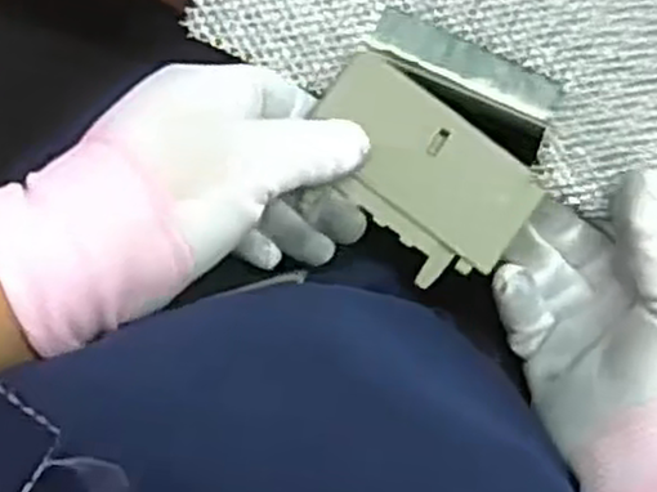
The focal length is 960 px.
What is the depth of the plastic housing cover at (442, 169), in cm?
35.0
